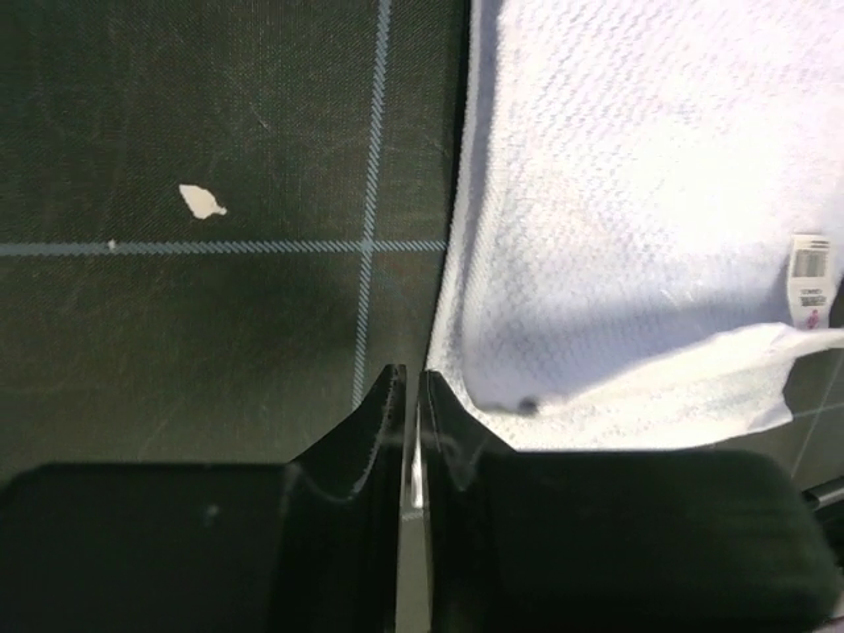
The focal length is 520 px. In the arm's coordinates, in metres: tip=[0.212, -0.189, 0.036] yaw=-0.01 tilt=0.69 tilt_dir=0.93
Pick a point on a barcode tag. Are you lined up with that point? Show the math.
Barcode tag: at (810, 264)
Spot straight below the gripper: (378, 351)
Gap right in the image ≈ 0.222 m
Gap up in the image ≈ 0.008 m
Image right, in the arm's axes = (cos(yaw), sin(yaw)) = (cos(-0.01), sin(-0.01)) = (1.000, -0.010)
Image up, in the arm's axes = (-sin(yaw), cos(yaw)) = (0.010, 1.000)
Move = gap right * image right + gap up * image up = 0.222 * (1.000, -0.010) + 0.008 * (0.010, 1.000) = (0.222, 0.006) m
New position = tip + move = (0.212, -0.189) + (0.222, 0.006) = (0.434, -0.183) m
Distance to move = sqrt(0.222^2 + 0.006^2) = 0.222 m
Lined up (within 0.02 m)? 0.222 >= 0.02, so no
